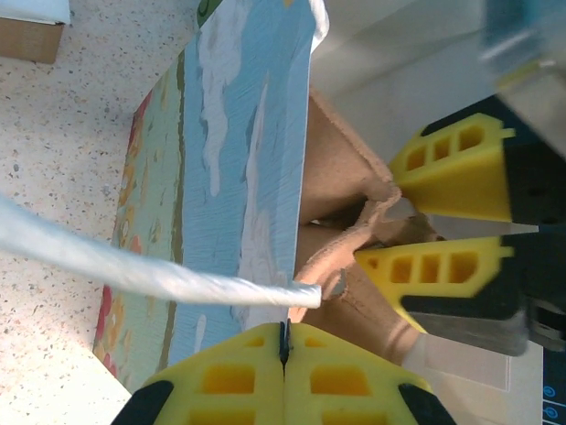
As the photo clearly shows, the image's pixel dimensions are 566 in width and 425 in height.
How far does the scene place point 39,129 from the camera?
0.275m

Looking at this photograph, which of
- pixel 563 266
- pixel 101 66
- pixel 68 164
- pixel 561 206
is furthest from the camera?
pixel 101 66

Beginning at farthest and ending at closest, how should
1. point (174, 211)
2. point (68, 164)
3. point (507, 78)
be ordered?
point (68, 164) → point (174, 211) → point (507, 78)

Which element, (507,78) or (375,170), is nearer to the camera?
(507,78)

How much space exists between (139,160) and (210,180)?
5.37 inches

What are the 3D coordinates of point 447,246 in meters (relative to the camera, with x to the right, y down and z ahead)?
(0.055, 0.012, 0.119)

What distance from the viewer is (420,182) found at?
146mm

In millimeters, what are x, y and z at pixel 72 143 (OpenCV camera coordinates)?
(-173, -57, 289)

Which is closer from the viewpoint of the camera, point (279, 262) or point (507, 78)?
point (507, 78)

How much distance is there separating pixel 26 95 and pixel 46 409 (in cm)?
23.8

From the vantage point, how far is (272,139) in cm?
11.1

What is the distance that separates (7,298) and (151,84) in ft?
0.700

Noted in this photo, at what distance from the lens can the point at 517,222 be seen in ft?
0.507

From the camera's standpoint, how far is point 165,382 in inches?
2.45

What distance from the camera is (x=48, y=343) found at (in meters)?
0.264

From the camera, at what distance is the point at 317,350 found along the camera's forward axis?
7.4 cm

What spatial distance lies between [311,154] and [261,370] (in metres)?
0.086

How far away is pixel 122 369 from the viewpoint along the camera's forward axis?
21.4cm

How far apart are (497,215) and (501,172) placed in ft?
0.106

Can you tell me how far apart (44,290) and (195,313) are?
192 millimetres

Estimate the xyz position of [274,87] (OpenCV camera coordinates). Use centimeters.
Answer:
(-0.3, -4.0, 11.3)

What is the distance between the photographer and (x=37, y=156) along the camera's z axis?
272mm

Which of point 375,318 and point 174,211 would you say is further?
point 174,211
